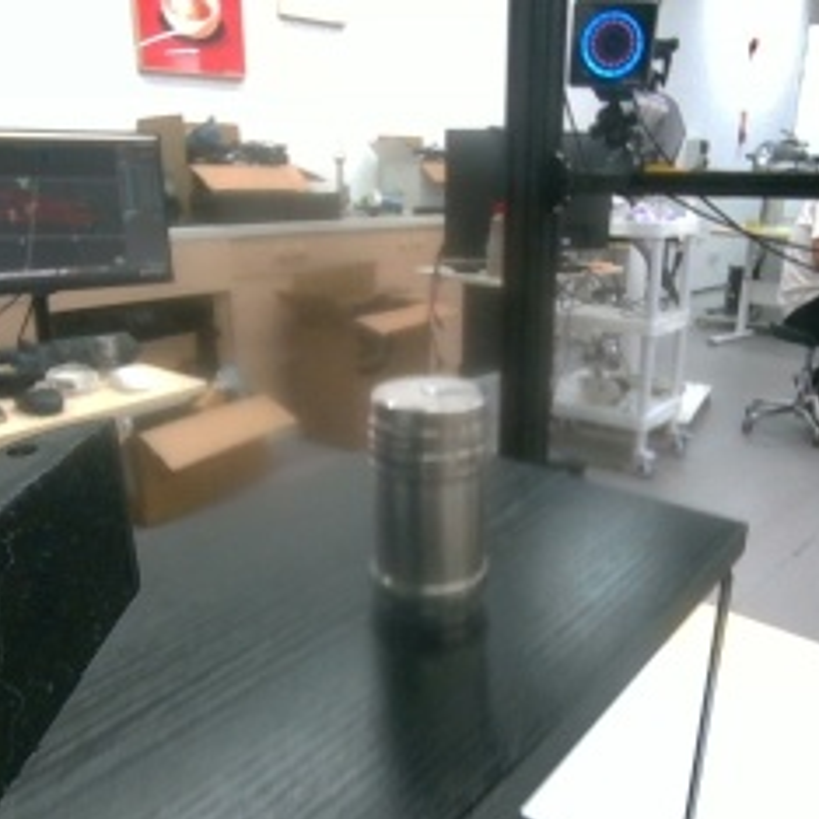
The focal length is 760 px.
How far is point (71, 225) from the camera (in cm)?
155.9
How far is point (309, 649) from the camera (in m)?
0.25
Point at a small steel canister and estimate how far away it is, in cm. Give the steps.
Location: (428, 418)
Opposite edges: (376, 500), (481, 500)
Apparent size = 481 - 376 = 105 px
Actual size ≈ 3.4 cm
Distance = focal length · actual size / apparent size = 760 · 3.4 / 105 = 24.6 cm
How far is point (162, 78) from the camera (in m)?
2.97
